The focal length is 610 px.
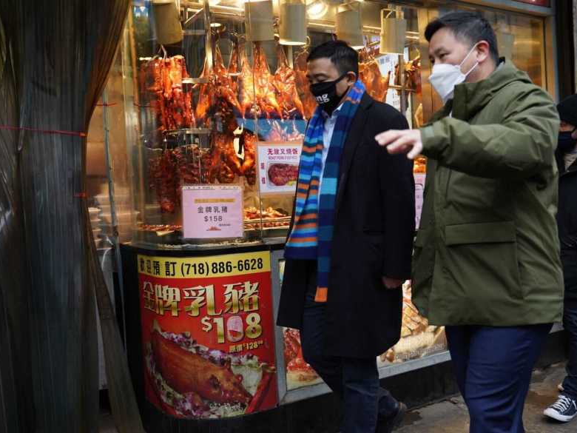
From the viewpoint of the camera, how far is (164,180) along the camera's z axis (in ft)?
12.8

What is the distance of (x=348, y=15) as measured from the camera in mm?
4627

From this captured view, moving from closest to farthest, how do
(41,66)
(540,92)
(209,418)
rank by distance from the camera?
1. (540,92)
2. (41,66)
3. (209,418)

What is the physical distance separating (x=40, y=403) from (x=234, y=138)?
202cm

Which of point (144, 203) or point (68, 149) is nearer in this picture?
point (68, 149)

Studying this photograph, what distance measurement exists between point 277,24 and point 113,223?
1.83 meters

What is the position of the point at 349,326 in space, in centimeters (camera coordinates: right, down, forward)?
(27, 49, 271)

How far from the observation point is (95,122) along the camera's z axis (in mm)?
4166

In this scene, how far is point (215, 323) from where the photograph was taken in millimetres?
3482

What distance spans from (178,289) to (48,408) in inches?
38.1

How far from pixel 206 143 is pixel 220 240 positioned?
26.6 inches

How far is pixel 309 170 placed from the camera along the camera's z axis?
9.75 ft

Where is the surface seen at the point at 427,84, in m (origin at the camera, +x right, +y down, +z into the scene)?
(1.16, -1.11, 5.07)

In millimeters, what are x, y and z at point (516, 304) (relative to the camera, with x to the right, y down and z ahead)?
(803, 310, 2131)

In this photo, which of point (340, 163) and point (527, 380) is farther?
point (340, 163)

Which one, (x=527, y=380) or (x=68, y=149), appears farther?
(x=68, y=149)

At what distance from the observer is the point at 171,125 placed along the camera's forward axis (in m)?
3.90

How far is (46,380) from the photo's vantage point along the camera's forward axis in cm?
275

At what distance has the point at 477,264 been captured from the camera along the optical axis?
7.12ft

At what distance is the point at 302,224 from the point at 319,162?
311 millimetres

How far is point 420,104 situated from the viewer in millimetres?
5049

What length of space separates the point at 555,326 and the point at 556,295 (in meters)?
3.25

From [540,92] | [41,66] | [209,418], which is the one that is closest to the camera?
[540,92]
